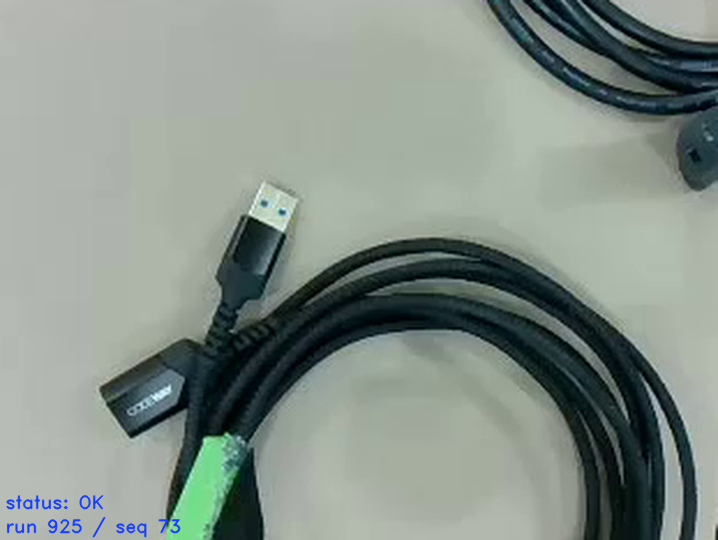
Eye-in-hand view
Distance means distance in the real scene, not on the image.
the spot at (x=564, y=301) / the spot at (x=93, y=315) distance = 14.3 cm
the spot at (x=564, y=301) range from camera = 24.0 cm
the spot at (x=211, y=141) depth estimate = 25.3 cm
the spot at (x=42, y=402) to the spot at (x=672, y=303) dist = 20.3 cm
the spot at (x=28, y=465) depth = 24.2 cm
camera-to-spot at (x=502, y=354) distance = 25.1 cm
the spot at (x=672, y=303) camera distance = 25.5 cm
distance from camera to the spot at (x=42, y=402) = 24.4 cm
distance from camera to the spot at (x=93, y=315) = 24.7 cm
